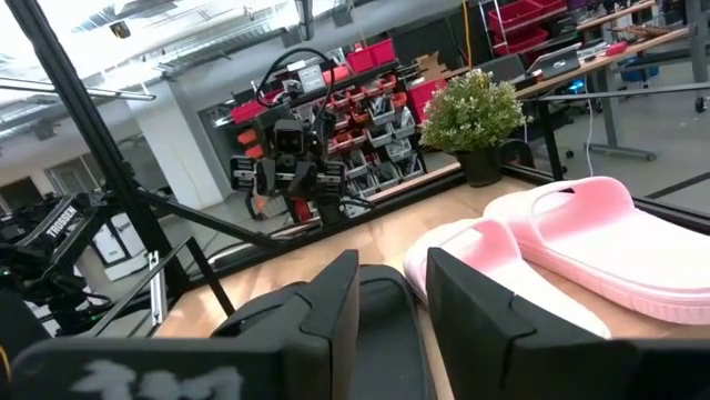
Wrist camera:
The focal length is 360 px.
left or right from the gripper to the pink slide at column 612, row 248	right
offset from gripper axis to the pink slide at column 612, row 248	right: 198 millimetres and down: 80 millimetres
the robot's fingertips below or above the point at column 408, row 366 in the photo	above
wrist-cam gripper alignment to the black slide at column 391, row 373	right: 14 millimetres and down: 147 millimetres
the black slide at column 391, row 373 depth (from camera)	252 millimetres
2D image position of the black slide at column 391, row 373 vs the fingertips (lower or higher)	lower
